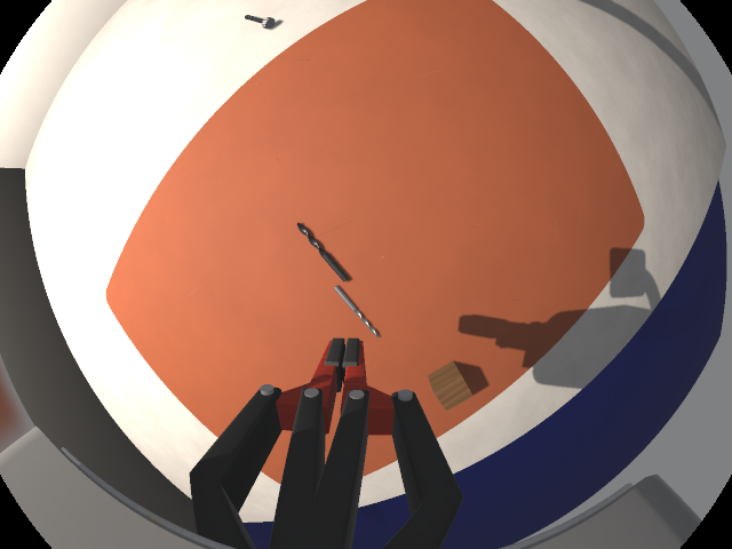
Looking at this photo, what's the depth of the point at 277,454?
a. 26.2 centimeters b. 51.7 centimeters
a
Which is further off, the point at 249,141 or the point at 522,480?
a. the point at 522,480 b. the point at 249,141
a
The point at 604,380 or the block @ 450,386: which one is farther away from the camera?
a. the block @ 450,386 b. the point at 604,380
b
